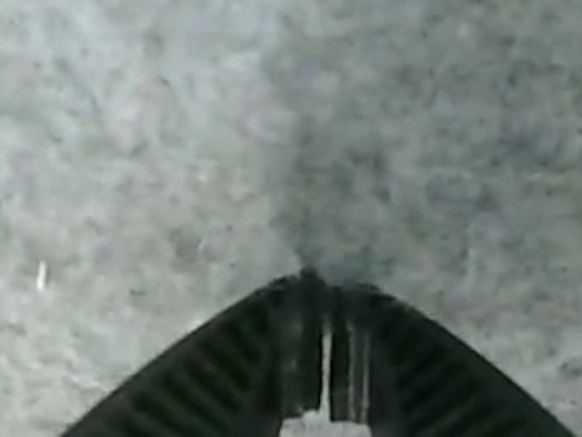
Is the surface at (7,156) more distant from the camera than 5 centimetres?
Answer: yep
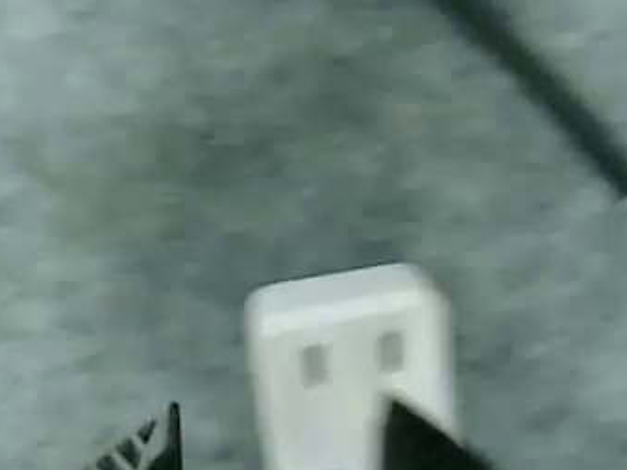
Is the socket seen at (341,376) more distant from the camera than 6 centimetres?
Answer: yep
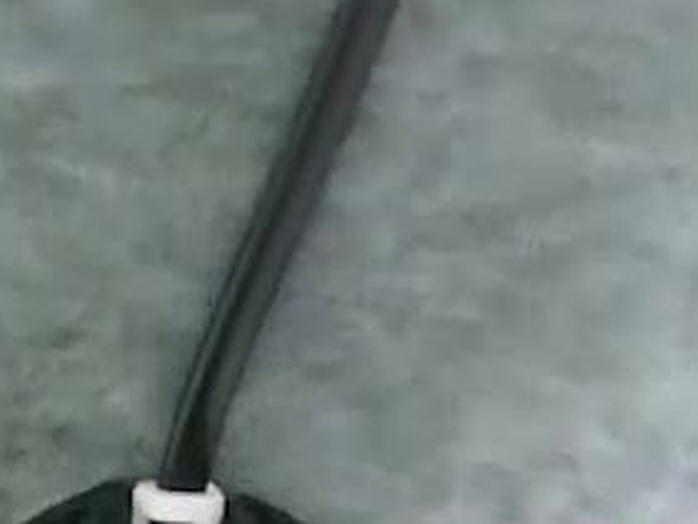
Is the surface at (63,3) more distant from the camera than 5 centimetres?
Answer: yep
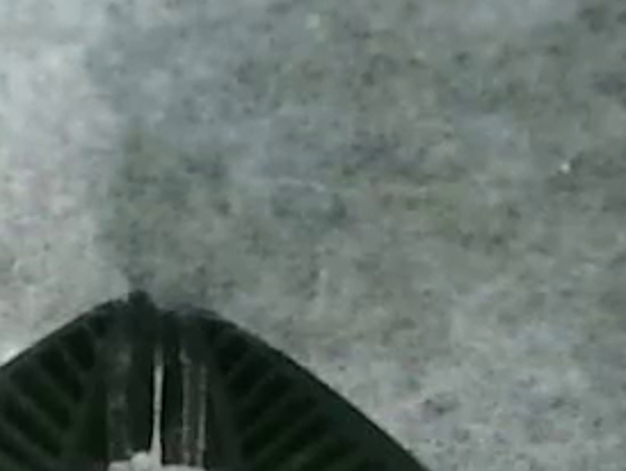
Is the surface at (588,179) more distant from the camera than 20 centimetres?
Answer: nope
